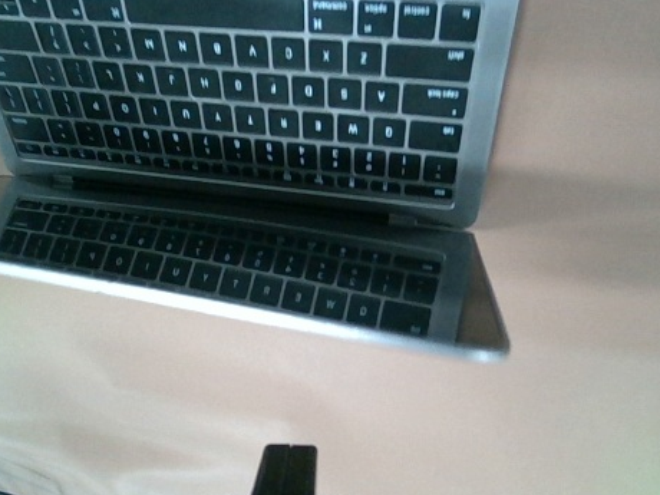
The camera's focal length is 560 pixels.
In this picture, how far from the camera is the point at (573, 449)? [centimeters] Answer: 41.7 centimeters
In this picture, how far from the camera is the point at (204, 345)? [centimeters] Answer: 43.8 centimeters
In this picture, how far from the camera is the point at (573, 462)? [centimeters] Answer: 42.6 centimeters
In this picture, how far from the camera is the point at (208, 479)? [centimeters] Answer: 56.5 centimeters
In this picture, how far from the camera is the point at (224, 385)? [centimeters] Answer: 46.3 centimeters
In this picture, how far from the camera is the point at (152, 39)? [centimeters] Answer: 29.1 centimeters
